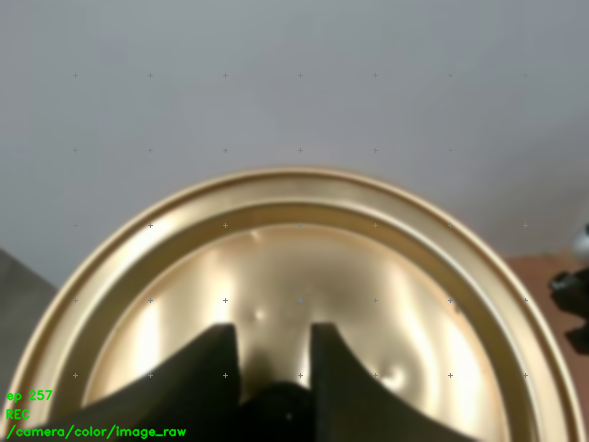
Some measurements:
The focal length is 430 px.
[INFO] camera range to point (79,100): 37.0cm
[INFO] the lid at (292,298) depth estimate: 14.0cm
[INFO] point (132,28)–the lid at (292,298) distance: 27.3cm
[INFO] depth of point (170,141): 40.5cm
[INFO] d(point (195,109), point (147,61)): 5.3cm
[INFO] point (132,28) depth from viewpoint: 32.2cm
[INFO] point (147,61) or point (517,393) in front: point (517,393)
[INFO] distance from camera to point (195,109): 37.7cm
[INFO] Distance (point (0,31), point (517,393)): 39.3cm
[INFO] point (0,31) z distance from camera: 32.6cm
